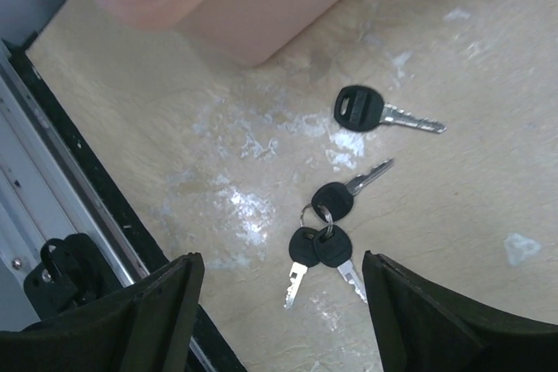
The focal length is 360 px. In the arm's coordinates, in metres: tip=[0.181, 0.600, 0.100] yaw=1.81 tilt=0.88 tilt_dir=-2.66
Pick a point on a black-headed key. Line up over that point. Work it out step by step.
Black-headed key: at (333, 245)
Spot straight below the gripper: (317, 236)
Gap right in the picture ≈ 0.010 m
Gap up in the picture ≈ -0.006 m
Picture right, in the arm's axes = (cos(yaw), sin(yaw)) = (cos(1.81), sin(1.81)) = (-0.237, 0.972)
Picture up, in the arm's axes = (-sin(yaw), cos(yaw)) = (-0.972, -0.237)
Move = gap right × picture right + gap up × picture up = 0.010 × (-0.237, 0.972) + (-0.006) × (-0.972, -0.237) = (0.003, 0.011) m
Goal = tip + move = (0.181, 0.600) + (0.003, 0.011) = (0.184, 0.611) m
Length of the move = √(0.003² + 0.011²) = 0.011 m
Lined up already (within 0.02 m)? 0.011 < 0.02, so yes
